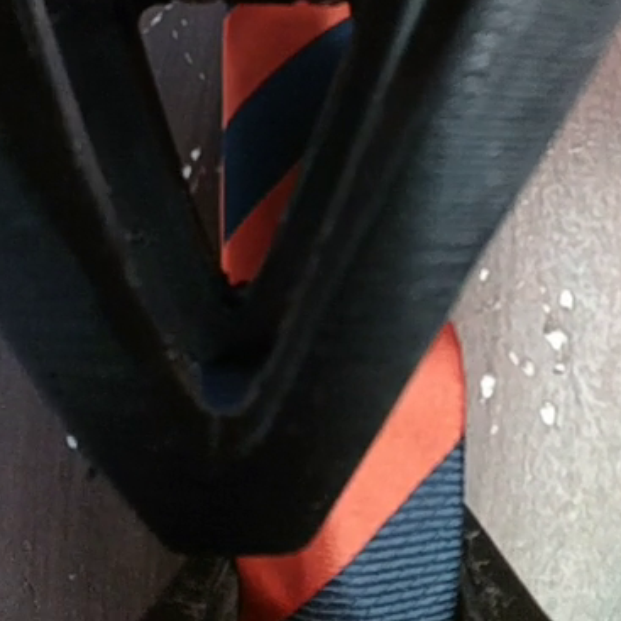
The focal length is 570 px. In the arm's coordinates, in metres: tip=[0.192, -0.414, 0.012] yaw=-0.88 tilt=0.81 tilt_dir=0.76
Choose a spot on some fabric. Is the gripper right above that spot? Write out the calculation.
Fabric: pixel (379, 566)
Going straight down, the gripper lands at: (345, 532)
Offset right in the picture ≈ 0.006 m
Offset up in the picture ≈ 0.000 m
Picture right, in the arm's axes = (cos(yaw), sin(yaw)) = (cos(-0.88), sin(-0.88)) = (0.637, -0.771)
Picture up, in the arm's axes = (-sin(yaw), cos(yaw)) = (0.771, 0.637)
Move = offset right · picture right + offset up · picture up = 0.006 · (0.637, -0.771) + 0.000 · (0.771, 0.637) = (0.004, -0.005) m
Target = tip + move = (0.192, -0.414) + (0.004, -0.005) = (0.196, -0.419) m
Distance to move = √(0.004² + (-0.005)²) = 0.006 m
Lined up (within 0.02 m)? 0.006 < 0.02, so yes
